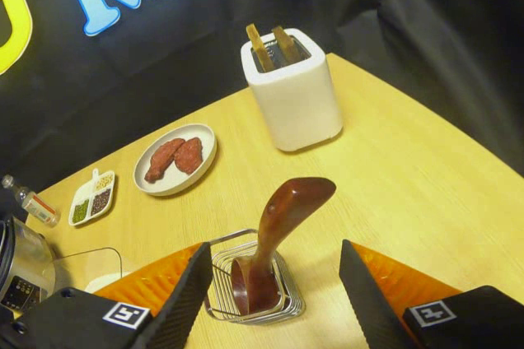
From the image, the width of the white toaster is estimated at 11 centimetres.
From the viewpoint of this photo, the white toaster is 34 centimetres away.
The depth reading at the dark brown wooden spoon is 15 centimetres.
